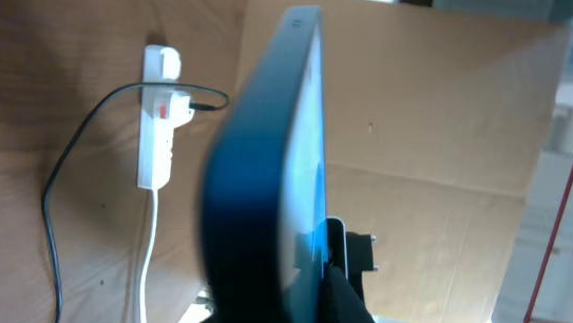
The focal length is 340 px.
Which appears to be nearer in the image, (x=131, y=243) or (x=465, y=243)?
(x=131, y=243)

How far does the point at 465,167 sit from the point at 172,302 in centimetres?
74.0

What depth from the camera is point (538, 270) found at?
101.66 inches

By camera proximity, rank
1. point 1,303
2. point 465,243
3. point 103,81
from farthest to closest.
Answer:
point 465,243, point 103,81, point 1,303

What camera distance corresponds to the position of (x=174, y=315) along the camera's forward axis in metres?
0.751

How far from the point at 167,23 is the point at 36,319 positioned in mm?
408

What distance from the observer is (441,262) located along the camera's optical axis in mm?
864

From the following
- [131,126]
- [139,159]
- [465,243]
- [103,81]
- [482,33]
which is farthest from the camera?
[465,243]

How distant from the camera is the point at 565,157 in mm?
2469

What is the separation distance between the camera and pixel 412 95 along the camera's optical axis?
2.670 ft

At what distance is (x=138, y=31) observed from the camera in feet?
1.488

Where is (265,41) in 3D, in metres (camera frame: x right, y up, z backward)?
(-0.053, 0.302, -0.871)

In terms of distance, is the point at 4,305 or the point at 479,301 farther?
the point at 479,301

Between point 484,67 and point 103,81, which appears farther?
point 484,67

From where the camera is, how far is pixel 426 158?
83.0 centimetres

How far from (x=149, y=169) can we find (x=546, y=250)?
310.2 cm

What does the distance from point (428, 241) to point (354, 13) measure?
1.962 feet

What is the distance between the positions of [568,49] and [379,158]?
0.483 m

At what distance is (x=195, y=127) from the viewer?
0.687 meters

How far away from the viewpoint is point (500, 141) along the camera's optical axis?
0.788m

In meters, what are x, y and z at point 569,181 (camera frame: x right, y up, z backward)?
(2.143, -0.148, -2.468)

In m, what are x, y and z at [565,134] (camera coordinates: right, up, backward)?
(2.151, 0.208, -2.518)

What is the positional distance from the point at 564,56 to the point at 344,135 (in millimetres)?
523
